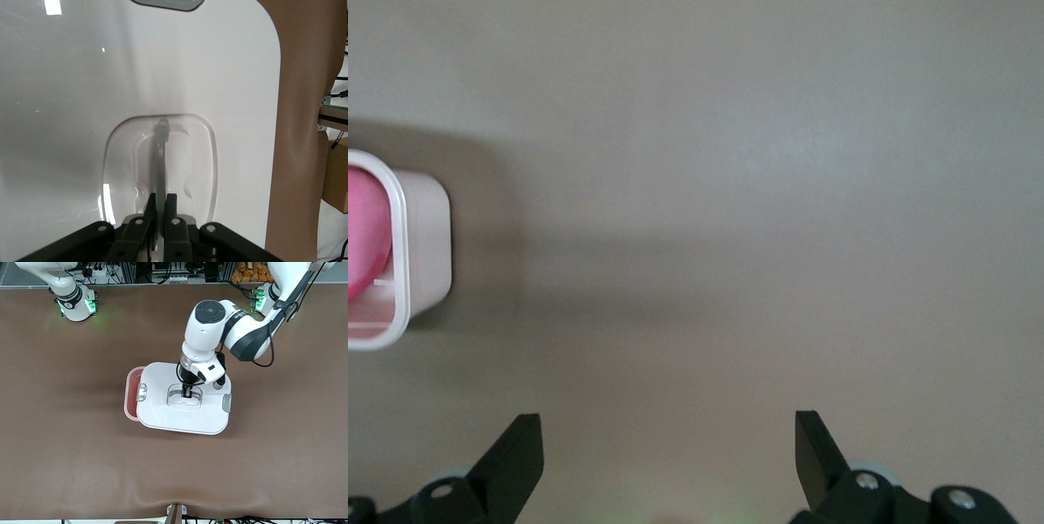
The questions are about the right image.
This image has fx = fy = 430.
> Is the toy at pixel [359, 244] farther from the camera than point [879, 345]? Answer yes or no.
no
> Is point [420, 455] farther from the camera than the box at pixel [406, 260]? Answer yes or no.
yes
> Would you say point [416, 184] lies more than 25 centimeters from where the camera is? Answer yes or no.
yes
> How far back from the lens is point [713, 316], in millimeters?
approximately 642 millimeters
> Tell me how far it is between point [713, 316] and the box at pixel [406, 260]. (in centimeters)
approximately 40.1 centimeters
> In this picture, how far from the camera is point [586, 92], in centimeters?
approximately 59.6 centimeters
